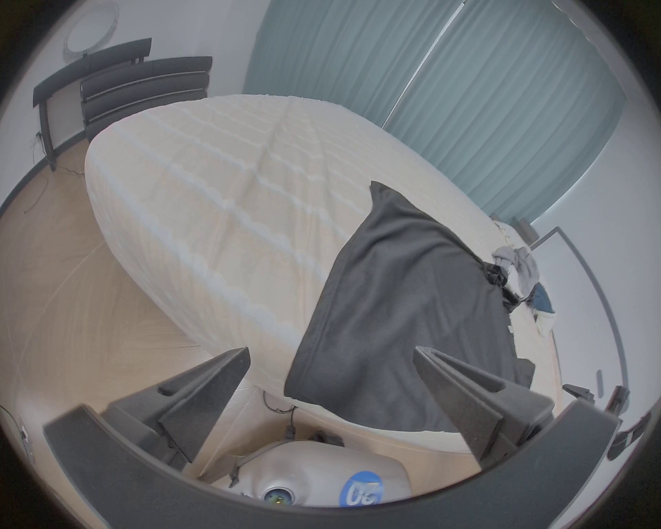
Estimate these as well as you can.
Point column 441, row 166 to point column 183, row 341, how far? Answer in metres.
Roughly 1.966 metres
Point column 271, row 105 to point column 456, row 212, how far? Answer in metres.
Roughly 0.772 metres
Point column 475, row 275 to point column 426, row 128, how far? Answer in metres.
Roughly 1.452 metres
